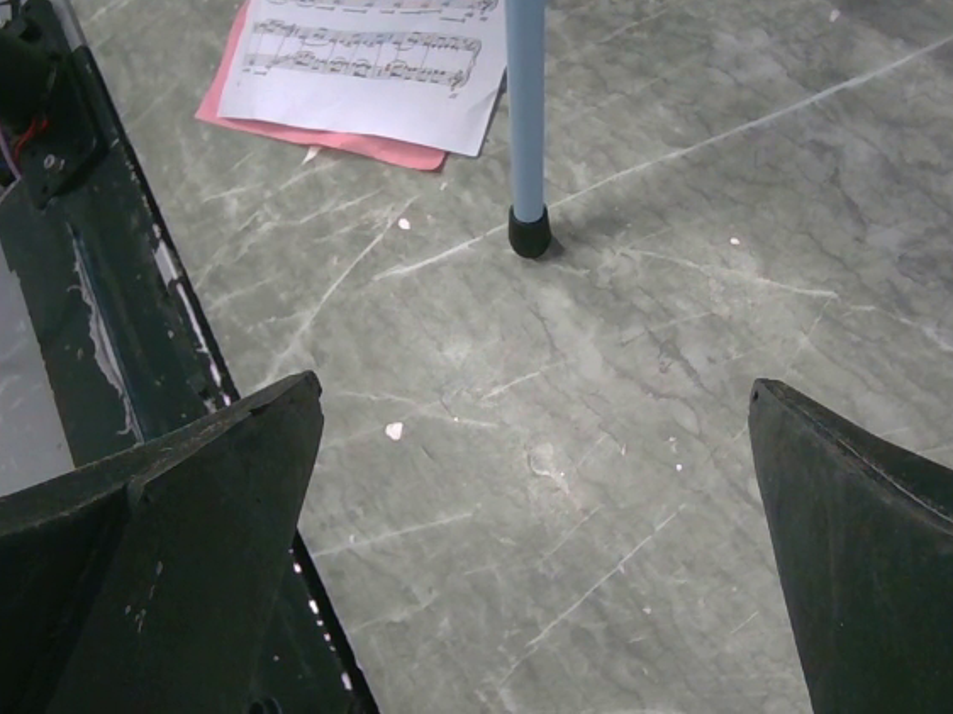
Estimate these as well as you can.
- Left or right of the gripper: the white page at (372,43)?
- For alignment with the white page at (372,43), the direction of travel is left.
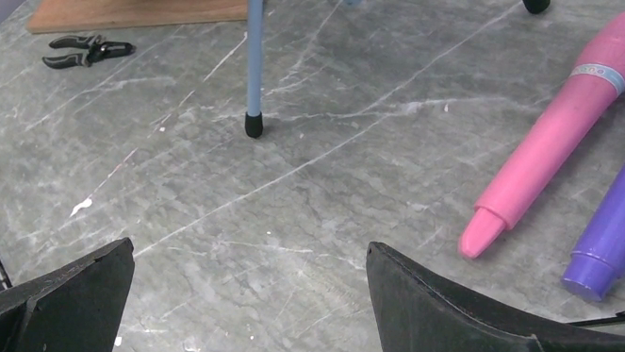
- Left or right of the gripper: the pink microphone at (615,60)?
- For alignment with the pink microphone at (615,60), the direction of travel is right.
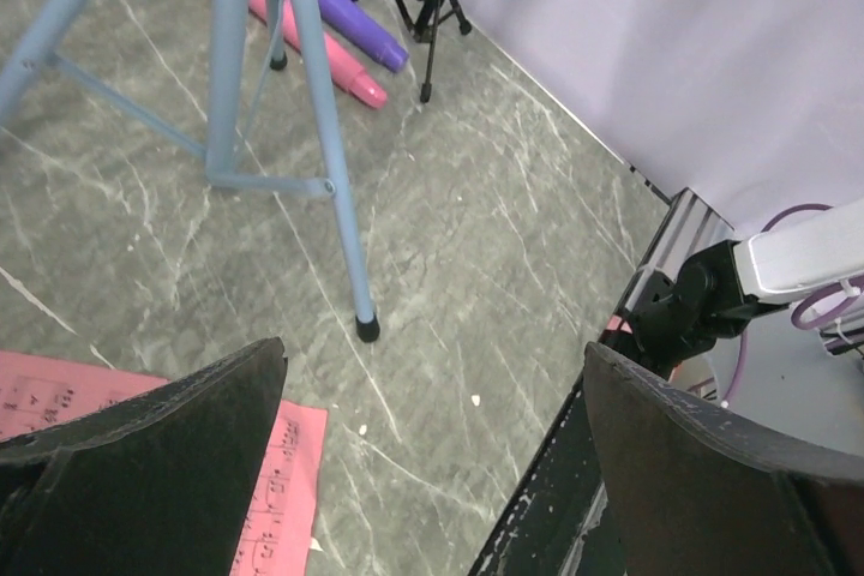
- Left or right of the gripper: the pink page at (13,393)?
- For alignment with the pink page at (13,393), the direction of travel is left.
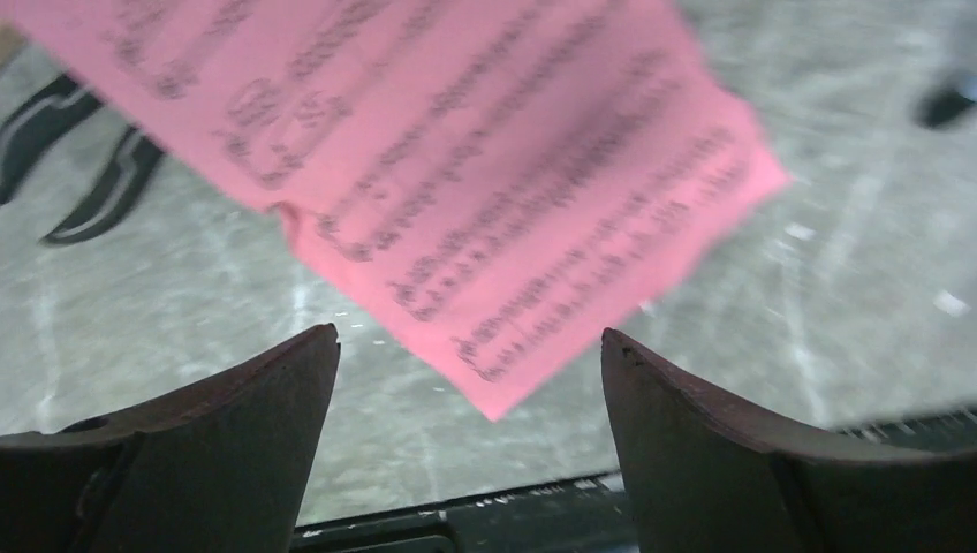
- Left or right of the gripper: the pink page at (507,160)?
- For alignment with the pink page at (507,160), the direction of travel is right.
